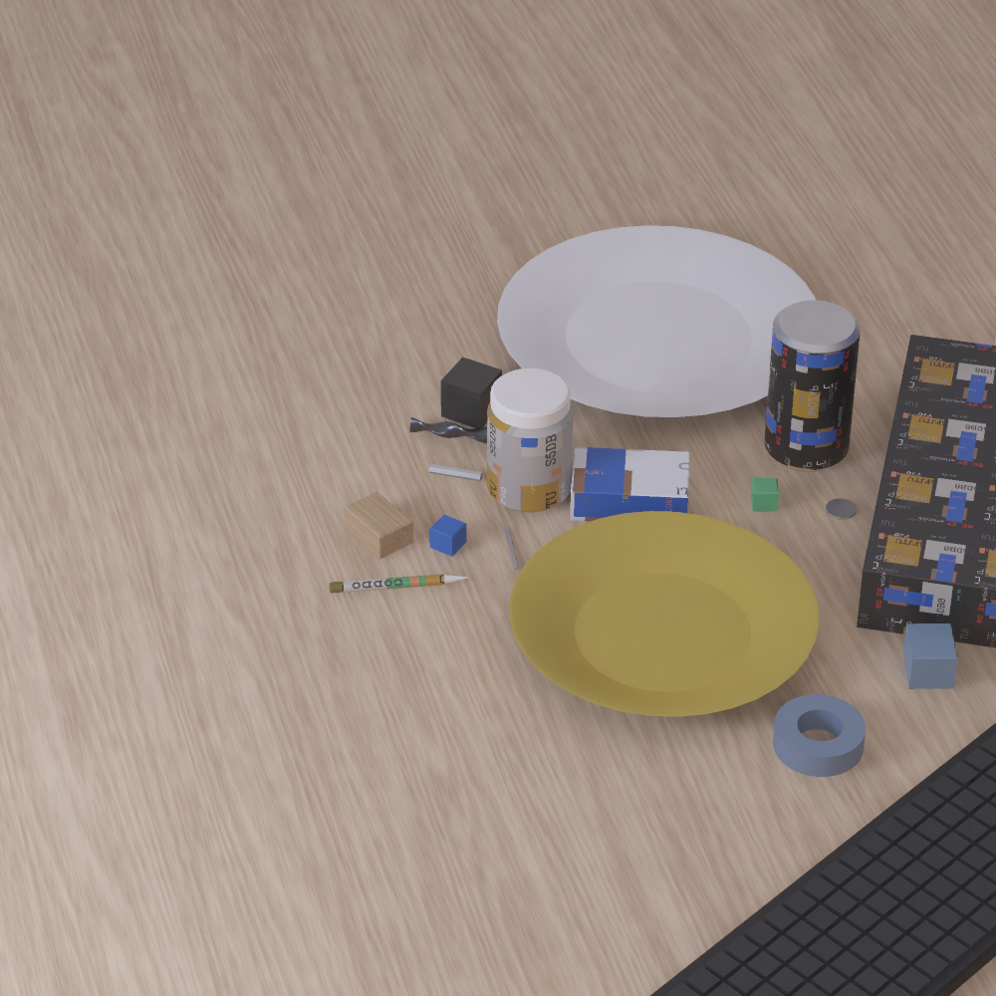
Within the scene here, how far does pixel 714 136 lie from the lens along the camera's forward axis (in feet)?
9.118

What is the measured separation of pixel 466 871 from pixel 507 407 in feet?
1.296

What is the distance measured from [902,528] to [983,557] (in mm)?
64

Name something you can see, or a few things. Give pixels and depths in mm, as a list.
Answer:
- coin (841, 509): 2374 mm

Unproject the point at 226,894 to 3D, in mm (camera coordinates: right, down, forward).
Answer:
(-180, 263, 2065)

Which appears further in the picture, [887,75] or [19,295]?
[887,75]

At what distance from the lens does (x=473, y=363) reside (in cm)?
245.9

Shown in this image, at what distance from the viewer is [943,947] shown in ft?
6.588

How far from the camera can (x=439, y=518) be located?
93.18 inches

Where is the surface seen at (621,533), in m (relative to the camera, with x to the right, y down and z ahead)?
(0.092, 0.026, 2.325)

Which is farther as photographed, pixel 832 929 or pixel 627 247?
pixel 627 247

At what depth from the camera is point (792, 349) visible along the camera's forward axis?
2.340 meters

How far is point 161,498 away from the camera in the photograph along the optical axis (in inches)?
93.86

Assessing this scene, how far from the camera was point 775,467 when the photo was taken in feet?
7.926

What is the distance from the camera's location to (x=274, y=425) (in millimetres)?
2454

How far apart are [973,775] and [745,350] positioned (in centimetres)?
51.8

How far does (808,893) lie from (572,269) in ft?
2.379

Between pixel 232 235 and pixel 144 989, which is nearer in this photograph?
pixel 144 989
